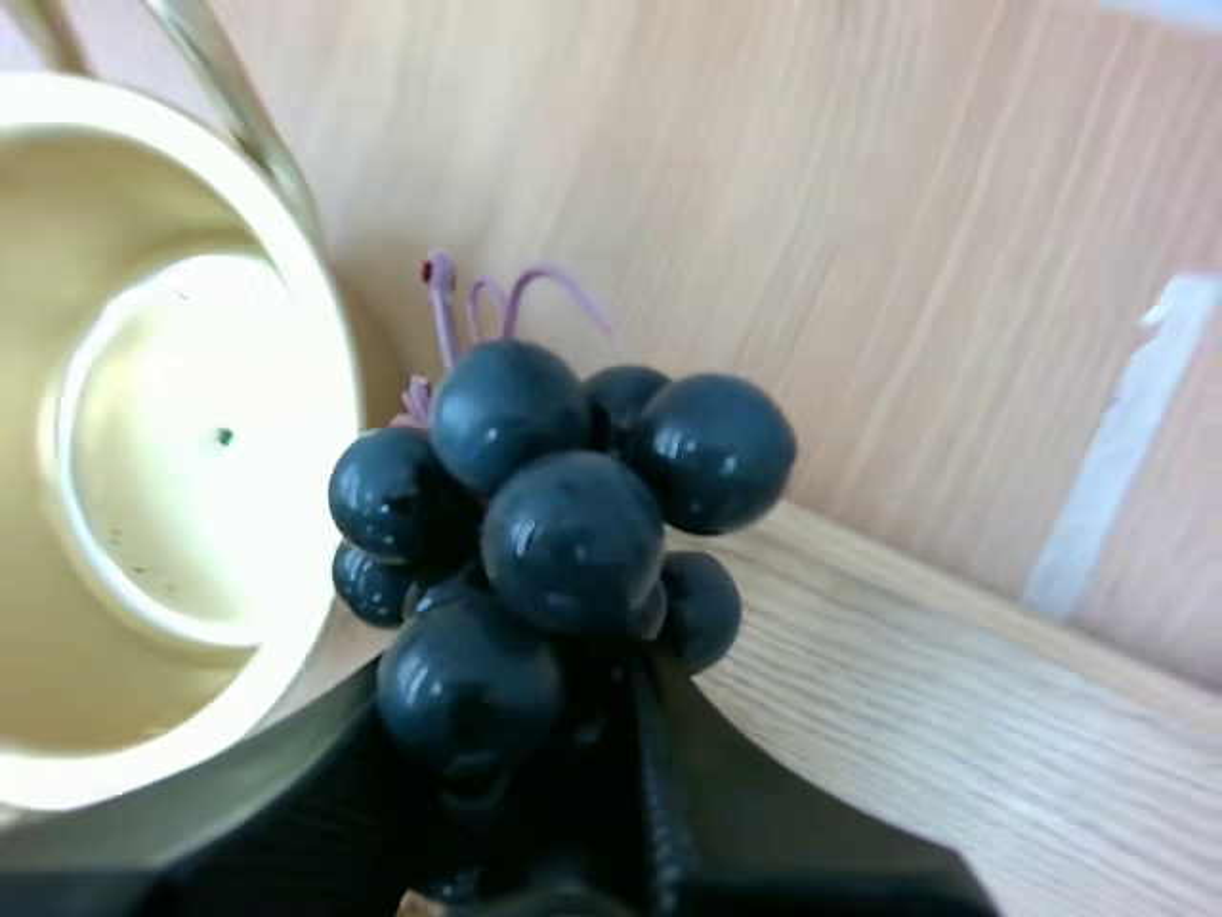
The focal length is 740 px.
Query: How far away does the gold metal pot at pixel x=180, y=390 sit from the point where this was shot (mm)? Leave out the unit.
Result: 237
